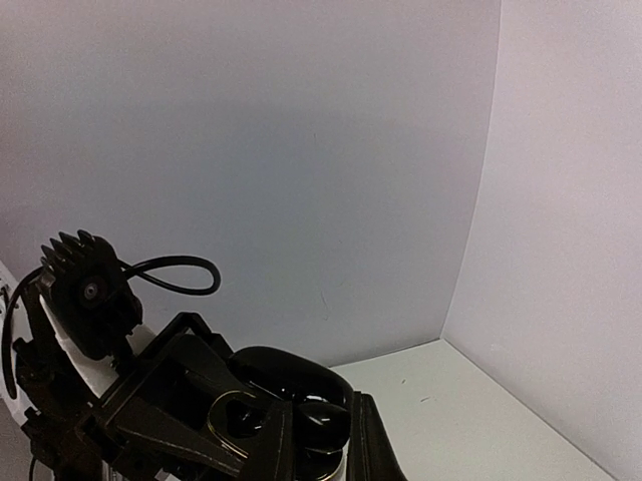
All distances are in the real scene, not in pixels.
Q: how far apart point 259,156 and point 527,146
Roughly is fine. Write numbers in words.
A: five hundred ten millimetres
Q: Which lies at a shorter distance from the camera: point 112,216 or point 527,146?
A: point 112,216
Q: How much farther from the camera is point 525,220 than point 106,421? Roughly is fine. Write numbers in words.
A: four hundred sixty-nine millimetres
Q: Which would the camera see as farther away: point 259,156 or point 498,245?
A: point 498,245
